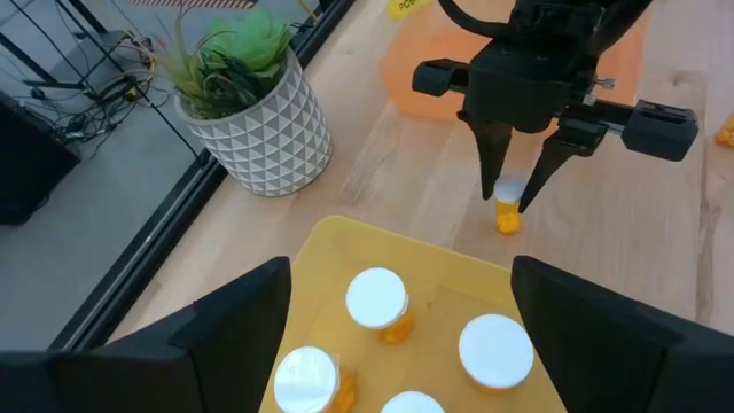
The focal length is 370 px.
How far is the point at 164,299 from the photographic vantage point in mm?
395

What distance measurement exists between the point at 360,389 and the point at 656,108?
0.926ft

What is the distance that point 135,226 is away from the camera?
184.2 centimetres

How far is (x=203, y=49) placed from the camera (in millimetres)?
324

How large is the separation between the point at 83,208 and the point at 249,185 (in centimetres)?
215.1

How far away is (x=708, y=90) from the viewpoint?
376 millimetres

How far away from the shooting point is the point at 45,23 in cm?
267.3

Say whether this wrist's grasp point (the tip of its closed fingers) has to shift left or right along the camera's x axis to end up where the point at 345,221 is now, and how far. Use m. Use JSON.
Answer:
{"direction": "left", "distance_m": 0.031}

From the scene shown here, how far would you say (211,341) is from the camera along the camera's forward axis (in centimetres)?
6.4

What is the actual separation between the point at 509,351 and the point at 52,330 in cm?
208.6

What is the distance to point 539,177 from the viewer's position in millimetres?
271

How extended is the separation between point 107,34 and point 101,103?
70.0 centimetres

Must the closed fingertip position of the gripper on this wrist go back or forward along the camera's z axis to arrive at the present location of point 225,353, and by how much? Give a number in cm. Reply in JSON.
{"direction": "back", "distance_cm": 4.0}

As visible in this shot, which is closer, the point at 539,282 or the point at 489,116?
the point at 539,282

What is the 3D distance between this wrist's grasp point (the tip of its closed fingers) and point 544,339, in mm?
40

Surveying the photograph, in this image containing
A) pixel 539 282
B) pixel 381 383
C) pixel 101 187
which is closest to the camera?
pixel 539 282

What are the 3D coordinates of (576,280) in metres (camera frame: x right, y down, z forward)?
(0.048, 0.017, 0.086)

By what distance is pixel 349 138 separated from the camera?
0.462 metres

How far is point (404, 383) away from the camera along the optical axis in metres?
0.296

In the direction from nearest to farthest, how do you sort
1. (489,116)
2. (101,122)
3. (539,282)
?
1. (539,282)
2. (489,116)
3. (101,122)

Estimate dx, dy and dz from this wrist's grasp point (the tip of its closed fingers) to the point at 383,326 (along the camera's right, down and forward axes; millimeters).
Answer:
(-1, 62, 149)

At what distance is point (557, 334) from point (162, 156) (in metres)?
2.370

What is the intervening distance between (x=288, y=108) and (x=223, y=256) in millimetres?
178

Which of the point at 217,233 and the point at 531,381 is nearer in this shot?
the point at 531,381

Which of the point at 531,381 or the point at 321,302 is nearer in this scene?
the point at 531,381

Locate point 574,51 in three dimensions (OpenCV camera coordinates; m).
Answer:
(0.105, -0.082, 0.190)

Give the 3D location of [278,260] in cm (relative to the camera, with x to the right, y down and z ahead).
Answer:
(-2.6, 1.4, 10.3)
